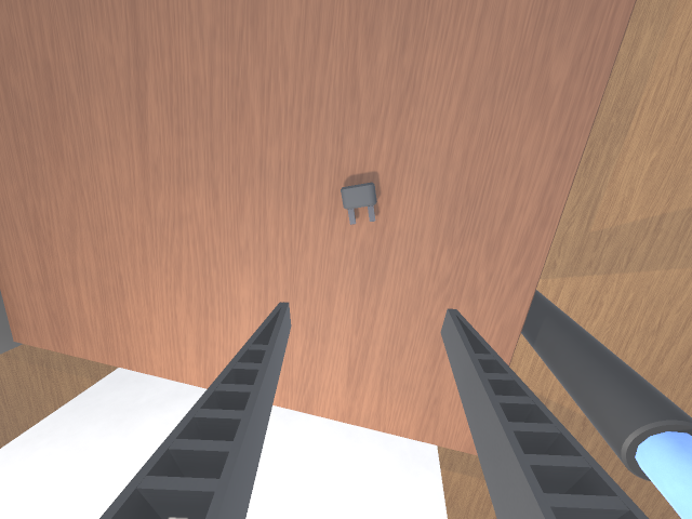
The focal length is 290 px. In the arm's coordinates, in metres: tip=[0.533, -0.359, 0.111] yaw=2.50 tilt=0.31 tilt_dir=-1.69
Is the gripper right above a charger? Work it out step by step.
Charger: pixel (359, 199)
Spot straight below the gripper: (385, 233)
Offset right in the image ≈ -0.030 m
Offset up in the image ≈ 0.038 m
Image right, in the arm's axes = (cos(yaw), sin(yaw)) = (cos(2.50), sin(2.50)) = (-0.801, 0.598)
Image up, in the arm's axes = (-sin(yaw), cos(yaw)) = (-0.598, -0.801)
Move = offset right × image right + offset up × image up = -0.030 × (-0.801, 0.598) + 0.038 × (-0.598, -0.801) = (0.001, -0.048) m
Target = tip + move = (0.533, -0.359) + (0.001, -0.048) = (0.534, -0.407) m
Distance to move = √(0.001² + (-0.048)²) = 0.048 m
Lined up (within 0.02 m)? 0.048 ≥ 0.02, so no
